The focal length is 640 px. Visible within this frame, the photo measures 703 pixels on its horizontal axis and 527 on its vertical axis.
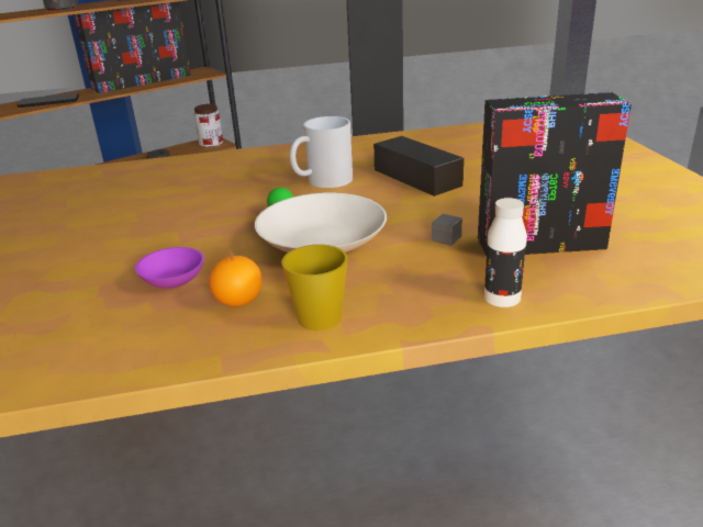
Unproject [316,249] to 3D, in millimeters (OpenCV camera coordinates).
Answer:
(-40, -16, 748)

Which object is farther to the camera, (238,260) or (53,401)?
(238,260)

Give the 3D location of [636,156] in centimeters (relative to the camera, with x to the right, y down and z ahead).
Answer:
(51.6, -19.4, 116.8)

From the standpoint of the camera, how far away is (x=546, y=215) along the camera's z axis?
0.839 m

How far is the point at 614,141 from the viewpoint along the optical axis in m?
0.794

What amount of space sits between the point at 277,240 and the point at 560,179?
0.389 metres

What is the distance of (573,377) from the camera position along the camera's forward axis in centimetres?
168.3

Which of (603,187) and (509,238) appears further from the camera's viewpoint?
(603,187)

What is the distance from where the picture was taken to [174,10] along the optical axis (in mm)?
1842

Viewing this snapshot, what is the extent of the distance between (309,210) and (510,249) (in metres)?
0.364

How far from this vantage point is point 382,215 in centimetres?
91.8

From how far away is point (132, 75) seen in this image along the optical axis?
72.24 inches

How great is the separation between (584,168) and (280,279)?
41.1 centimetres

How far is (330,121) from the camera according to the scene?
3.693 feet

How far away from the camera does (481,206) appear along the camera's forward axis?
87.4 cm

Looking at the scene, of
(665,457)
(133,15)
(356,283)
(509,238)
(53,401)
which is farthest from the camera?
(133,15)

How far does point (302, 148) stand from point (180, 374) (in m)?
0.714
